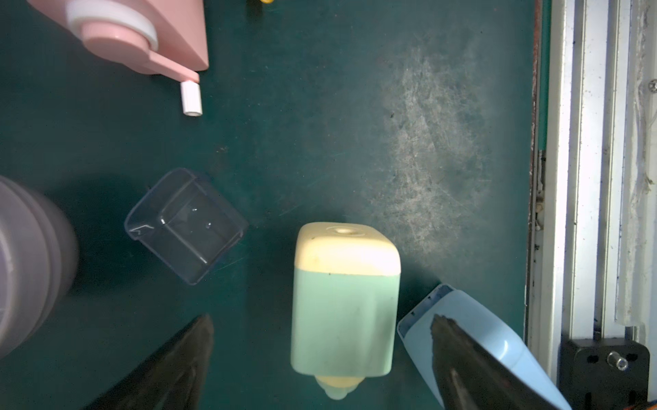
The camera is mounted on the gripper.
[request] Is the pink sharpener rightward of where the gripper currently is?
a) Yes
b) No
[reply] b
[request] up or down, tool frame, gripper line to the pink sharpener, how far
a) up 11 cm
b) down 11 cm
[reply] a
